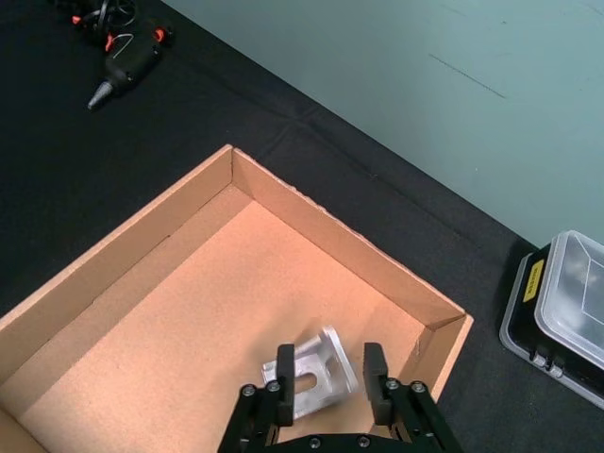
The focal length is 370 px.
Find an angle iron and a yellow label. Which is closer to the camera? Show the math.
Angle iron: pixel (321, 377), depth ≈ 22.4 cm
Yellow label: pixel (534, 280), depth ≈ 26.9 cm
Compare the depths: 22.4 < 26.9
Answer: angle iron
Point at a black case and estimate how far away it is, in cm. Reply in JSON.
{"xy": [566, 302], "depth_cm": 23.9}
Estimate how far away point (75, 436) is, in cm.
19.4
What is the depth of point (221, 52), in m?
0.374
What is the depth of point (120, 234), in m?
0.215
